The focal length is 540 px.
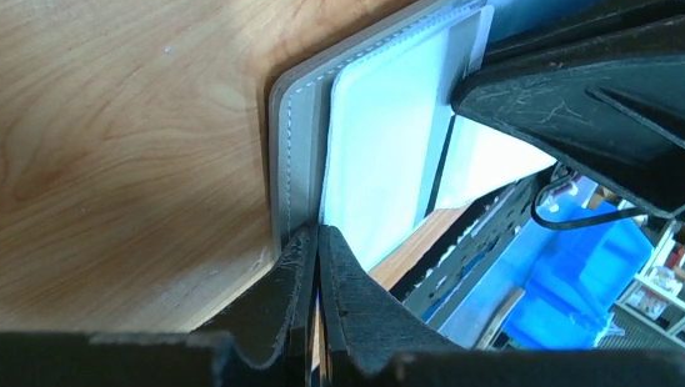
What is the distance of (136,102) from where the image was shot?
8.4 centimetres

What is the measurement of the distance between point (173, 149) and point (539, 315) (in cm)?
79.4

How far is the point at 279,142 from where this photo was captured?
113mm

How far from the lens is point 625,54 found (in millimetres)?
141

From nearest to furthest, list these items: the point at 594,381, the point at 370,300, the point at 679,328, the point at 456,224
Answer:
the point at 594,381 → the point at 370,300 → the point at 456,224 → the point at 679,328

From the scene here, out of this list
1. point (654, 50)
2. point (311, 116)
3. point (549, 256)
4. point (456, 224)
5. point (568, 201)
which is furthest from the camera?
point (549, 256)

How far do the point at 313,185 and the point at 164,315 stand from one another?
46mm

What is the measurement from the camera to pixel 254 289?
0.316 feet

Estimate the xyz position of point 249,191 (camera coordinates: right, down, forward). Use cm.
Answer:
(-2.1, -0.1, 12.3)

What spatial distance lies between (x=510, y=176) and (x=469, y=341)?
47.6 cm

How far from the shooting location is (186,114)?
0.09 meters

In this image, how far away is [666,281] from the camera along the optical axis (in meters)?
4.21

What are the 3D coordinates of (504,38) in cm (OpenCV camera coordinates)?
(4.8, -4.7, 16.1)

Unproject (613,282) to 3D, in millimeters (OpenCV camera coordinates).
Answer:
(380, 125, 778)

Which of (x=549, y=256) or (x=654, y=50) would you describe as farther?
(x=549, y=256)

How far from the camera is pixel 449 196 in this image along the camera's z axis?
0.20m

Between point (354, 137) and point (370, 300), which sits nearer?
point (370, 300)

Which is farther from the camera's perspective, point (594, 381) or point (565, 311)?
point (565, 311)

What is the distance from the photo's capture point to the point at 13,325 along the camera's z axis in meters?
0.09

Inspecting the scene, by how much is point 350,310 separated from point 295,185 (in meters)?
0.05

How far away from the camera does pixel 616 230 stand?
77.4 centimetres

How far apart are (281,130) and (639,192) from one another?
0.12 m

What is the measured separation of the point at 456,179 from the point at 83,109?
0.14 metres
